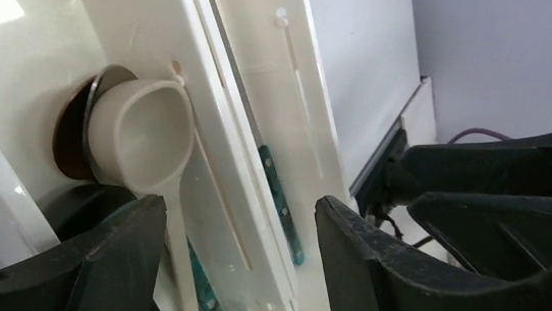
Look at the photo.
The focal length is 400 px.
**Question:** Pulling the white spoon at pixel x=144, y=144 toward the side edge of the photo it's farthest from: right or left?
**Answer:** right

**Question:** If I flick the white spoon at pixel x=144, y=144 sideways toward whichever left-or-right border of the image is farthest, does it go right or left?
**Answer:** right

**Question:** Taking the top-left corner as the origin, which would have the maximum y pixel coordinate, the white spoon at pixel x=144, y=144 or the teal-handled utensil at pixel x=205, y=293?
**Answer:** the teal-handled utensil

